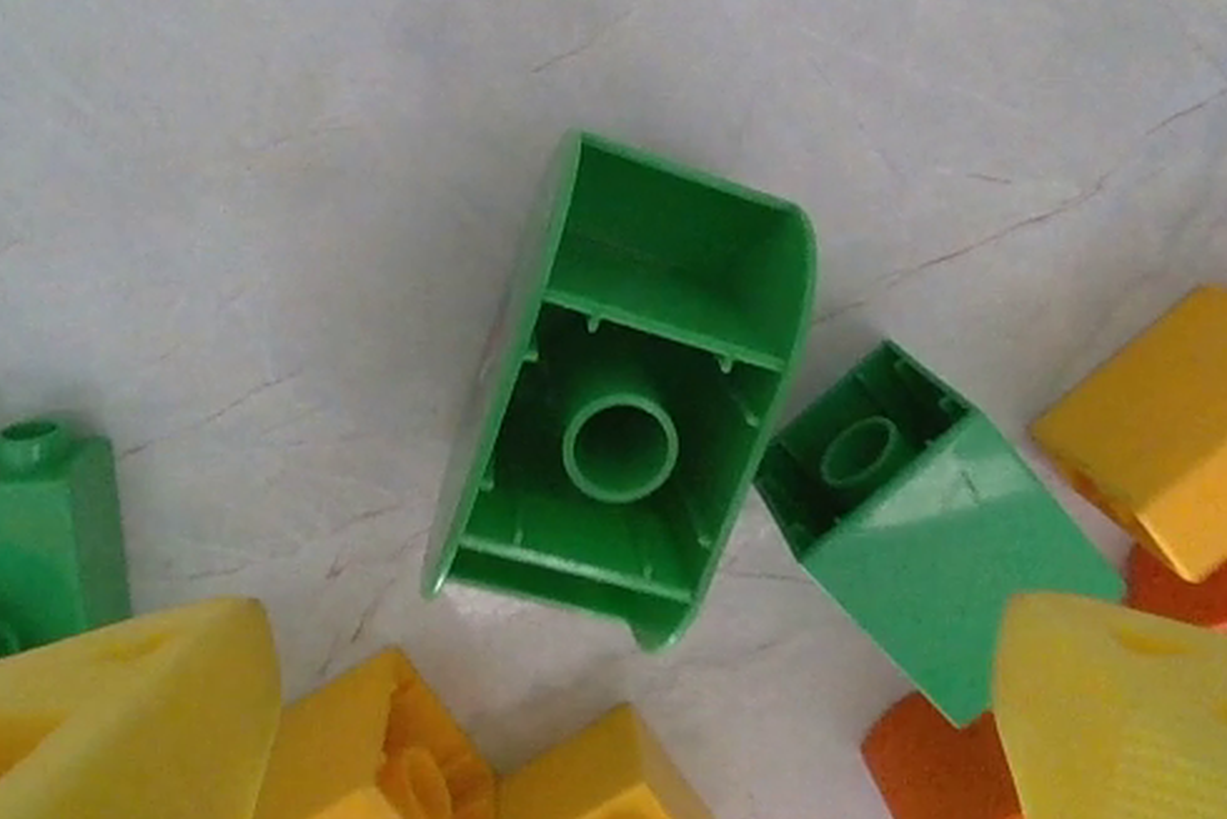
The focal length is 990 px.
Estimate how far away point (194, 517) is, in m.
0.151
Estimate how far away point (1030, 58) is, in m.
0.149
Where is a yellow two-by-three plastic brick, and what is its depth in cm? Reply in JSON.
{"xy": [599, 805], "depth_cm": 15.1}
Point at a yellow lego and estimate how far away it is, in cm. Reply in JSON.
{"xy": [1205, 429], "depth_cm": 13.8}
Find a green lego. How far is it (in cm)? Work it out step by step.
Location: (582, 499)
Edges: (557, 601), (702, 174)
Span in pixels = √((702 - 557)² + (601 - 174)²) = 451 px
Real span ≈ 5.6 cm
Distance = focal length × real span / span in pixels = 990 × 5.6 / 451 = 12.3 cm
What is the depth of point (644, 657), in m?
0.167
